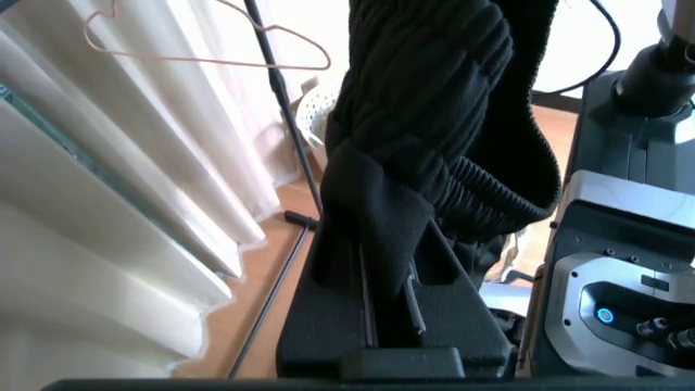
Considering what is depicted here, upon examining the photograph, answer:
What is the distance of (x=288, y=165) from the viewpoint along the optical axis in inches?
62.02

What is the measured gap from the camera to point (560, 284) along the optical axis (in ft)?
1.405

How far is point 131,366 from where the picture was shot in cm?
108.0

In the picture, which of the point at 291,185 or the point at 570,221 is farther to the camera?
the point at 291,185

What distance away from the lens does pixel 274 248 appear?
1475 millimetres

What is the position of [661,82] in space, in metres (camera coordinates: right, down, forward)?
(0.428, -0.154, 0.475)

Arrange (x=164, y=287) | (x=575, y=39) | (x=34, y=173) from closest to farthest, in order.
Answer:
(x=34, y=173) → (x=164, y=287) → (x=575, y=39)

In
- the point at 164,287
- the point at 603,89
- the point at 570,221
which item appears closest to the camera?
the point at 570,221

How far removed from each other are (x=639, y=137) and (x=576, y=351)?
0.331m

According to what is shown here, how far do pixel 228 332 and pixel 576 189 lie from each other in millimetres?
1240

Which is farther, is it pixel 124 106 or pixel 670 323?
pixel 124 106

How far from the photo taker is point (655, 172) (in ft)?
1.566

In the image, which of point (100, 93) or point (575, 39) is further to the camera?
point (575, 39)

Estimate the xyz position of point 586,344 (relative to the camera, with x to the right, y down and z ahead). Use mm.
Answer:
(266, 164, 386)

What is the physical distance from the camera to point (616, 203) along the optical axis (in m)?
0.454

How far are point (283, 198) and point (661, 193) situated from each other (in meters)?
1.334

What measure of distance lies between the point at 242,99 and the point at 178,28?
15.78 inches

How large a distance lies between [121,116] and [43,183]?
19.9cm

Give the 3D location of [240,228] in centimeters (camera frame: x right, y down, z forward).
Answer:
(-39.8, 12.5, 135.1)

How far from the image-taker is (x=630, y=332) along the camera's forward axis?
40.1 centimetres

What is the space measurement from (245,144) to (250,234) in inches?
15.73

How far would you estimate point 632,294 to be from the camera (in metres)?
0.411

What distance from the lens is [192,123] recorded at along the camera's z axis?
3.265 ft
